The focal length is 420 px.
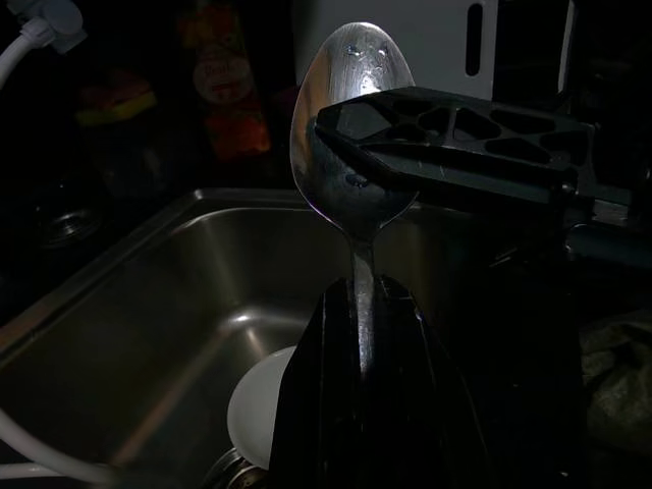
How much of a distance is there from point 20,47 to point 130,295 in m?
0.257

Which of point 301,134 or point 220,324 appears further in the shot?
point 220,324

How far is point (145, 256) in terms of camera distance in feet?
1.578

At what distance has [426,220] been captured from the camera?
44.8 cm

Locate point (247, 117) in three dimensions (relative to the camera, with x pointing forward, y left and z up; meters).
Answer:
(0.580, 0.113, 0.178)

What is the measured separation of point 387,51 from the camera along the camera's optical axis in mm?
126

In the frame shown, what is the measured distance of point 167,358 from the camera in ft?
1.675

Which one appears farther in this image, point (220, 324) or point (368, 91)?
point (220, 324)

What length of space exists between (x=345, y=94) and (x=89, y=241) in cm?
44.7

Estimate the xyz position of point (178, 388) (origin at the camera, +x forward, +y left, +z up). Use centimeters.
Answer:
(51.4, 18.5, -17.9)

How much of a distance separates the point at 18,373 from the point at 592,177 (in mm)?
450

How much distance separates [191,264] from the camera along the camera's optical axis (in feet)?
1.758

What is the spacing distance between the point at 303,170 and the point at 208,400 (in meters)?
0.470

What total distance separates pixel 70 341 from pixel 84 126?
0.259 metres

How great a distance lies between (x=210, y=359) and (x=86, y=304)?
7.34 inches

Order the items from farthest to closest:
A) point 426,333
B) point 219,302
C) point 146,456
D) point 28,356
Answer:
point 219,302 > point 146,456 > point 28,356 > point 426,333

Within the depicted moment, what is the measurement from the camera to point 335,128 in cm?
12.1

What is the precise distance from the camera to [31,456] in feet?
0.867

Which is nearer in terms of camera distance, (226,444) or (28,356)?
(28,356)

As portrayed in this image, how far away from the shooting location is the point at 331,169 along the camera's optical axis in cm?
12.4

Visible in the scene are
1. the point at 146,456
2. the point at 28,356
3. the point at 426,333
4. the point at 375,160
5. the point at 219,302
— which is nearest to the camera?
the point at 426,333

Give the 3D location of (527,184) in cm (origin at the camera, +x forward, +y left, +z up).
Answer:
(11.2, -5.4, 1.6)

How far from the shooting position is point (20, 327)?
382mm
